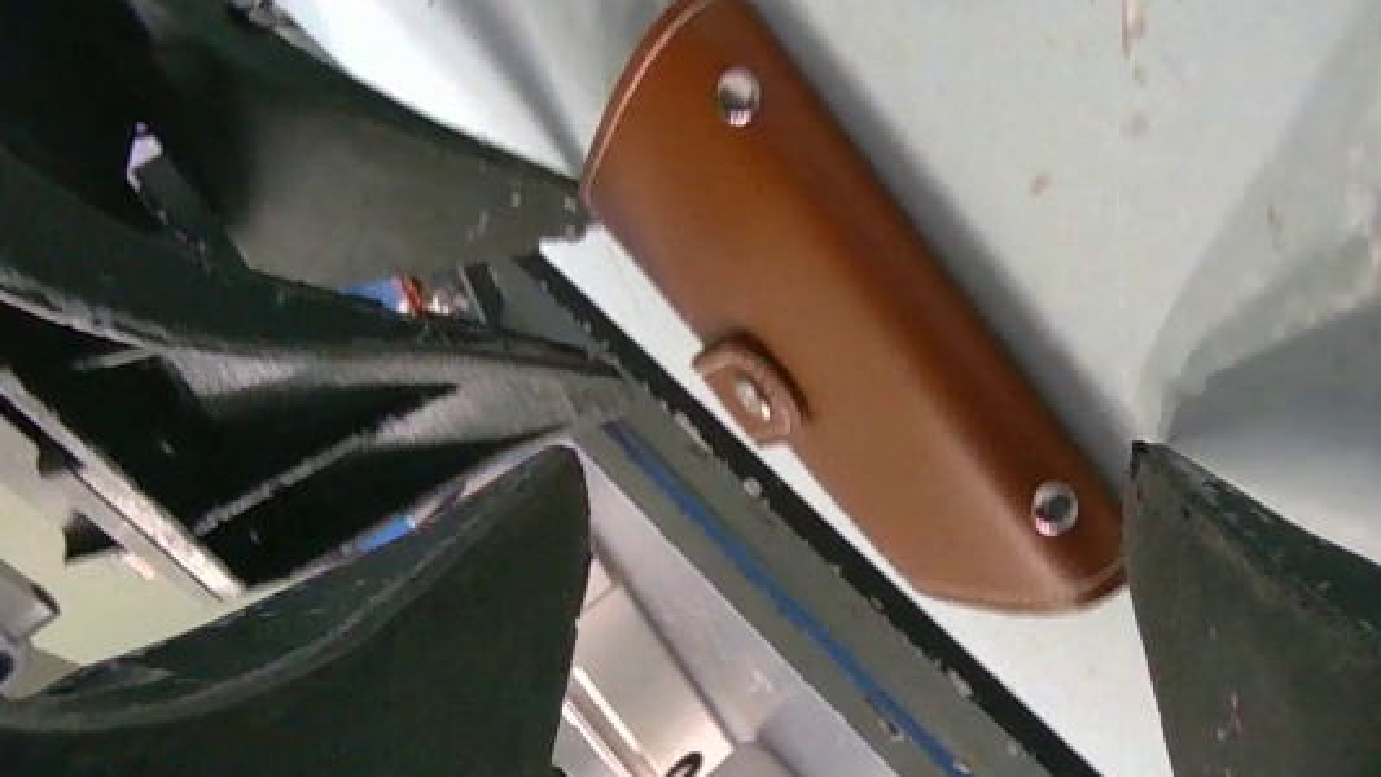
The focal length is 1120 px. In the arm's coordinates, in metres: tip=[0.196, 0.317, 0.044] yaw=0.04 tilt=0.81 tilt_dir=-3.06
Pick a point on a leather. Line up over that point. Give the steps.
Leather: pixel (853, 361)
Where the gripper would land: (966, 371)
Offset right in the picture ≈ -0.017 m
Offset up in the picture ≈ -0.008 m
Picture right, in the arm's axes = (cos(yaw), sin(yaw)) = (cos(0.04), sin(0.04)) = (0.999, 0.040)
Picture up, in the arm's axes = (-sin(yaw), cos(yaw)) = (-0.040, 0.999)
Move = offset right · picture right + offset up · picture up = -0.017 · (0.999, 0.040) + (-0.008) · (-0.040, 0.999) = (-0.017, -0.009) m
New position = tip + move = (0.196, 0.317) + (-0.017, -0.009) = (0.179, 0.308) m
Distance to move = √((-0.017)² + (-0.009)²) = 0.019 m
Already lined up (within 0.02 m)? 0.019 < 0.02, so yes
